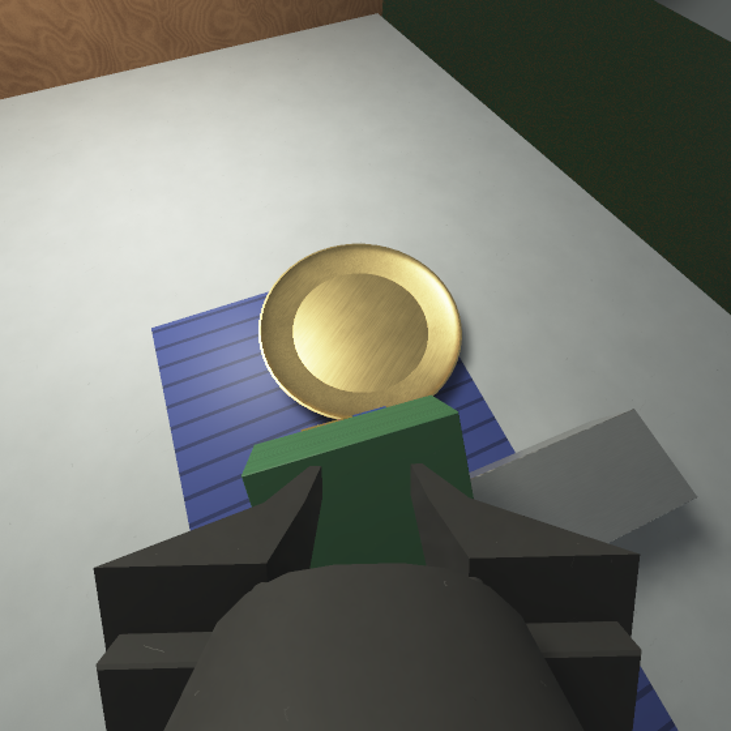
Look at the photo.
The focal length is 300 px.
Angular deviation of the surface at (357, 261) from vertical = 70 degrees
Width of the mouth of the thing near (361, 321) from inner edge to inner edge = 234 mm
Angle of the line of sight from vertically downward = 23 degrees
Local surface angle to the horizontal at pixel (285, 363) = 21 degrees
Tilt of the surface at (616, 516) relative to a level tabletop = 0 degrees
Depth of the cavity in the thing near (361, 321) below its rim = 15 mm
